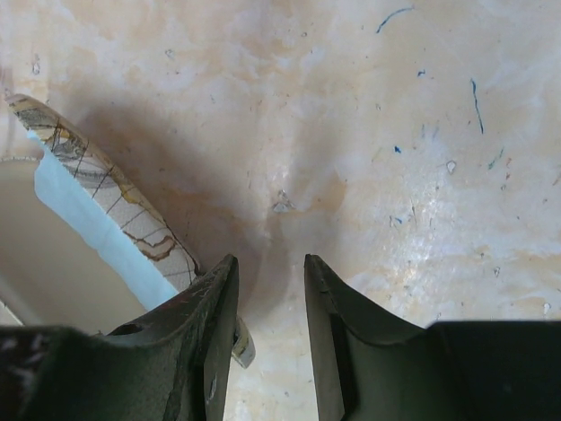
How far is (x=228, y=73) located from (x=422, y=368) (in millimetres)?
165

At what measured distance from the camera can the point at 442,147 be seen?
0.163 m

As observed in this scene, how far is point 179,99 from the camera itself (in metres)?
0.181

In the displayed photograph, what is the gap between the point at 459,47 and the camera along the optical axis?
0.154 metres

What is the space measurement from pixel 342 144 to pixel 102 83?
0.131 metres

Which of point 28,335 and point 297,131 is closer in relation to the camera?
point 28,335

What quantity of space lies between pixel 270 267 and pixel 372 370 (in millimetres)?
143

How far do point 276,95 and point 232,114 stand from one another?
0.024 m

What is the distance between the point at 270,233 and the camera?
186 millimetres

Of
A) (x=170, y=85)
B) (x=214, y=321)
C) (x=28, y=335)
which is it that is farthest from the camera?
(x=170, y=85)

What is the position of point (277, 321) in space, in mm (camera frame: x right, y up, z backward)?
(-1, -62, -196)

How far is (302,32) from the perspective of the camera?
16.4 cm

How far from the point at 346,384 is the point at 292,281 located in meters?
0.123

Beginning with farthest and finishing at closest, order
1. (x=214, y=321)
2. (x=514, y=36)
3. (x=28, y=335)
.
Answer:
(x=514, y=36)
(x=214, y=321)
(x=28, y=335)

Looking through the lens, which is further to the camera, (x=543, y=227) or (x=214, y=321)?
(x=543, y=227)

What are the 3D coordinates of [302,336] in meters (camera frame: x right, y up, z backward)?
(0.012, -0.070, -0.195)

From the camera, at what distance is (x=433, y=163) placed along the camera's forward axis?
6.51 inches

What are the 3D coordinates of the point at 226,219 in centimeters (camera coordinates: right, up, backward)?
(-2.9, -0.5, -18.9)

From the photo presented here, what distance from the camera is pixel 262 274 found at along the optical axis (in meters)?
0.192

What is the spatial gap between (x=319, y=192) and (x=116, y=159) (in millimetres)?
113

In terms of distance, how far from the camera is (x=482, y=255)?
170 mm

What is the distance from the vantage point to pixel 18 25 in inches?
7.42

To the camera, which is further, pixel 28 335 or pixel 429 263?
pixel 429 263
